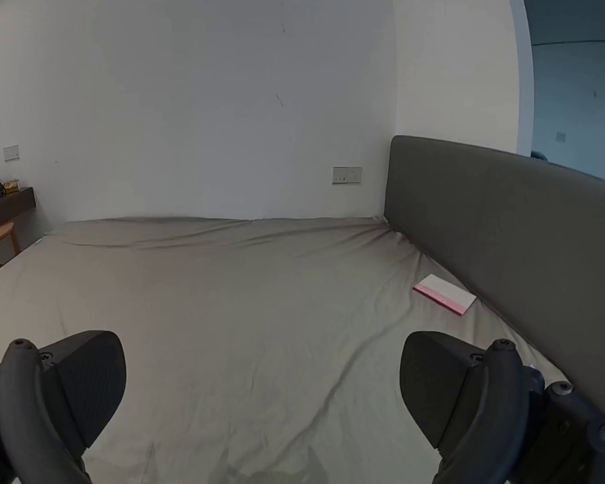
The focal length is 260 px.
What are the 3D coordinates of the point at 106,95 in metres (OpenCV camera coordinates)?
(-1.037, -0.770, 0.990)

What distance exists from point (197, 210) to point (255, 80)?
0.771m

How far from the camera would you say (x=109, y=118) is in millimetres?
1046

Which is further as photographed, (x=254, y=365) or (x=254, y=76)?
(x=254, y=76)

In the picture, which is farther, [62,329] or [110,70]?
[110,70]

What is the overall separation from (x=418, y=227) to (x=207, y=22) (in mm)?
1488

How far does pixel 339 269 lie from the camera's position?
1025 mm

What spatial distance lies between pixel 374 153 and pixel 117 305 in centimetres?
144.7

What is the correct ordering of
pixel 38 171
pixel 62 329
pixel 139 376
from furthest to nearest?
pixel 38 171, pixel 62 329, pixel 139 376

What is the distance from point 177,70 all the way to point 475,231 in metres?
1.528

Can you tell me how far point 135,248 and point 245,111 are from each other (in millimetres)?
866

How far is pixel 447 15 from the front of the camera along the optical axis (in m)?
0.769

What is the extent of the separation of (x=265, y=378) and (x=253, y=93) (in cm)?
124.4

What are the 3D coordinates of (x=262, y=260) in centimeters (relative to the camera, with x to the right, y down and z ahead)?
(-15.7, 7.4, 105.3)

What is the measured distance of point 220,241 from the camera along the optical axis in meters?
1.176

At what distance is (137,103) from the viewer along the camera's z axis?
41.67 inches

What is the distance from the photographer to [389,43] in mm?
1188

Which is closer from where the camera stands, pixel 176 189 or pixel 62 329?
pixel 62 329

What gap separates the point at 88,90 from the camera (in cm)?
94.4

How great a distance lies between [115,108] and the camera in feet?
3.394

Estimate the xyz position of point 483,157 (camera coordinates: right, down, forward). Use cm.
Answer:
(64.9, -27.0, 77.0)

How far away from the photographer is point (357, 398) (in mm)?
516

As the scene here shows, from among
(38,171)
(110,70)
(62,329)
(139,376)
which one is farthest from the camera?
(38,171)
